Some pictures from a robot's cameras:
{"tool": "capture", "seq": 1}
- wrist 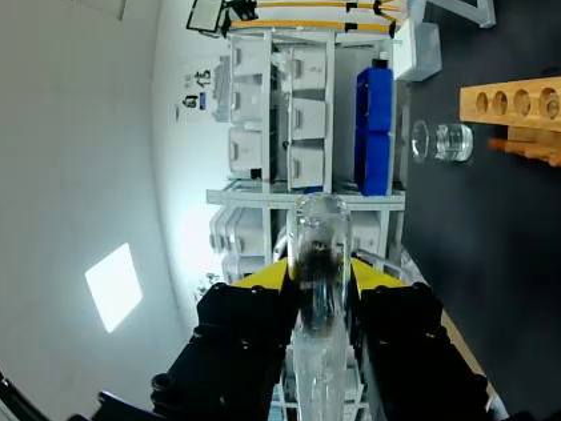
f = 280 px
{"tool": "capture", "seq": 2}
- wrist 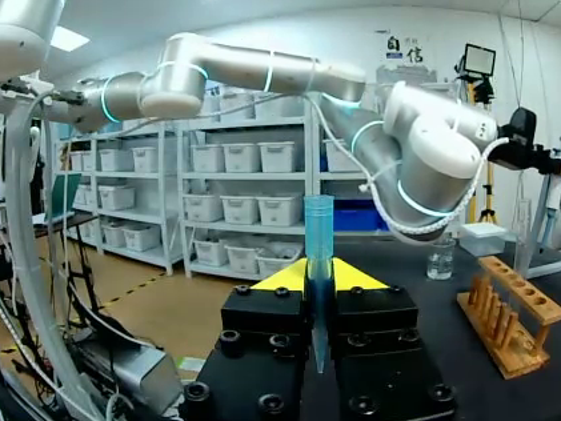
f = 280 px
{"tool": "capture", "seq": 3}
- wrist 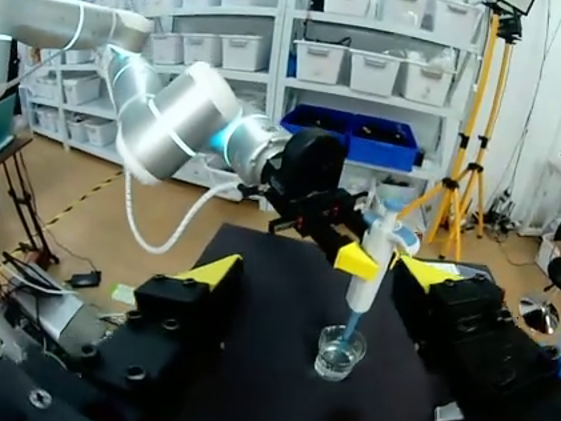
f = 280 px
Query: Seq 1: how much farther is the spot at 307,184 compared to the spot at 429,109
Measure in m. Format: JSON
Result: {"value_m": 1.34}
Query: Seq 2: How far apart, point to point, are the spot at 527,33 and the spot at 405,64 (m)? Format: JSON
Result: {"value_m": 1.61}
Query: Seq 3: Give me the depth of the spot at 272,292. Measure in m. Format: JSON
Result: {"value_m": 0.53}
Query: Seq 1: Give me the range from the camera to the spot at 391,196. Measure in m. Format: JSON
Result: {"value_m": 1.82}
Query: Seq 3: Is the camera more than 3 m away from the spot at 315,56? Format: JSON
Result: {"value": false}
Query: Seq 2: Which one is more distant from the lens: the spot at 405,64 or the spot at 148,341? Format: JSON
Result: {"value": "spot at 405,64"}
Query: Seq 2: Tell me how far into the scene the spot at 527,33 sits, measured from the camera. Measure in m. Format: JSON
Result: {"value_m": 1.66}
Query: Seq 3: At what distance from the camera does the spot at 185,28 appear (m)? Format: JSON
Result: {"value_m": 1.95}
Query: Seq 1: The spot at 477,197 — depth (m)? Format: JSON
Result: {"value_m": 0.34}
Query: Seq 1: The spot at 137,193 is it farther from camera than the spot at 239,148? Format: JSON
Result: {"value": true}
